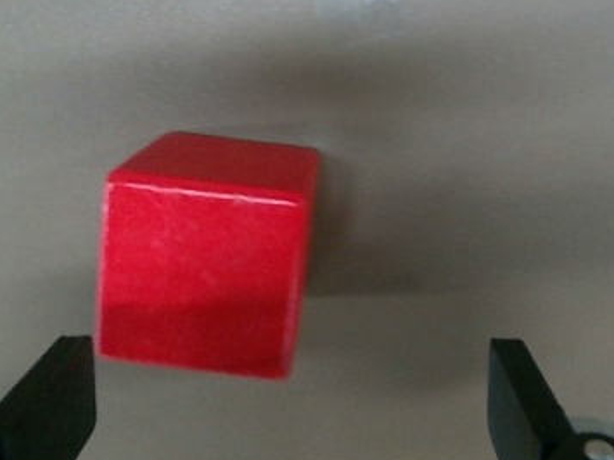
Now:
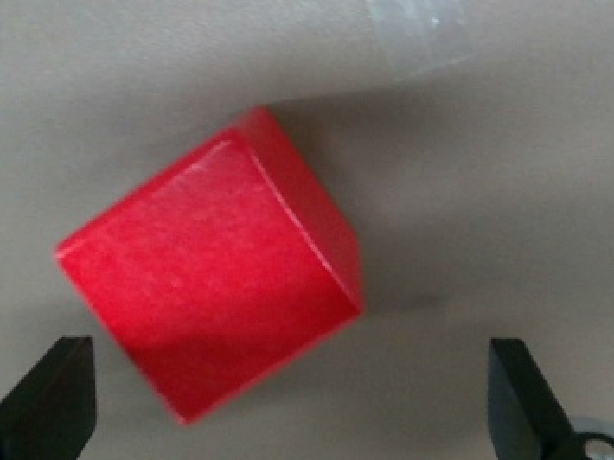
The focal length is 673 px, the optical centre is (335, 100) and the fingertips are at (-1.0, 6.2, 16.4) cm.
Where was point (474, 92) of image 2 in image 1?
[403, 66]
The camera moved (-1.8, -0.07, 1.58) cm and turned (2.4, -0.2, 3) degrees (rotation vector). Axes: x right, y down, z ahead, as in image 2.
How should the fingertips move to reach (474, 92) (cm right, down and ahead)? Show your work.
In image 1: (403, 66)
Lens distortion: small
Without the rotation = (403, 66) rotated by (-2.4, 0.2, -3) degrees = (404, 91)
Shift in x = 404 - 474 = -70 px
Pixels from centre = 404 - 335 = 69 px
Depth = (focal length × move right - pixels from centre × move ahead) / shift = (673 × (-1.8) - 69 × 1.58) / (-70) = (-1211.4 - 109.02) / (-70) = -1320.42 / (-70) = 18.9 cm
Right of the camera = (x - centre x) × depth / focal length = (474 - 335) × 18.9 / 673 = 3.9 cm
Down from the camera = (y - centre y) × depth / focal length = (92 - 100) × 18.9 / 673 = -0.2 cm
From the fingertips = (right, down, depth) - fingertips = (3.9, -0.2, 18.9) - (-1.0, 6.2, 16.4) = (4.9, -6.4, 2.5) cm
Between the fingers? no
